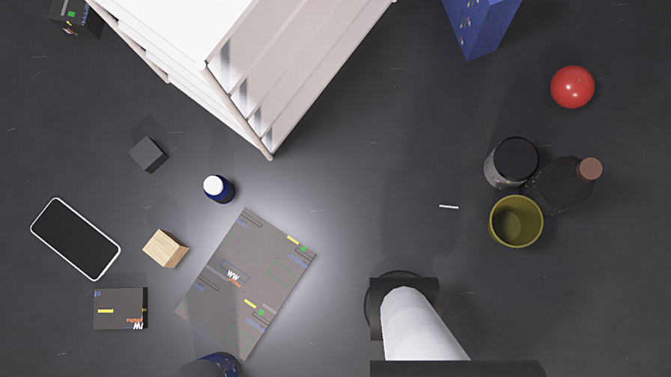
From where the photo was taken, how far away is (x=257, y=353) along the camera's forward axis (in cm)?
129.6

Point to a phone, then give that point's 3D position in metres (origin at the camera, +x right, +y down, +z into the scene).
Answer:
(76, 238), at (-0.456, 0.089, 1.328)

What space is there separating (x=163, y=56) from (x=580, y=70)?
68.5 cm

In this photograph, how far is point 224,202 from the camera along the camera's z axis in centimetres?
131.1

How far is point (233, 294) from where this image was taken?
129.5cm

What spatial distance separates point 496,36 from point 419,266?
1.344 ft

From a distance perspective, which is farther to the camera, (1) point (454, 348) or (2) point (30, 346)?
(2) point (30, 346)

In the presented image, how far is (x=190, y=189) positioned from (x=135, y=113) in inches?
6.83

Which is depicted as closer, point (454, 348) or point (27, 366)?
point (454, 348)

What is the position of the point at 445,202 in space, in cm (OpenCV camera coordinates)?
(19.1, 2.4, 131.6)

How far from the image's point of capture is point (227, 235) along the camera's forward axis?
1.310 m

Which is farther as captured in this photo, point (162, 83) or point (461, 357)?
point (162, 83)

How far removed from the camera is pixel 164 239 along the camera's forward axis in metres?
1.259

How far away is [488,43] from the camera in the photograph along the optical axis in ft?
4.195

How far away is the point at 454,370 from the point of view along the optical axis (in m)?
0.441

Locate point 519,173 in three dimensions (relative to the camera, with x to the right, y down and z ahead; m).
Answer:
(0.293, -0.023, 1.206)

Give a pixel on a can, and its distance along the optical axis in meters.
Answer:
[511, 163], 1.209 meters

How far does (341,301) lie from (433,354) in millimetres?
759

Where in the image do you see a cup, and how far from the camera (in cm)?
(515, 221), 130.2 cm

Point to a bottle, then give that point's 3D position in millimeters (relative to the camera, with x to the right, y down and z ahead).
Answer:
(219, 189), at (-191, 2, 1243)

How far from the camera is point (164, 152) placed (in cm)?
134.6
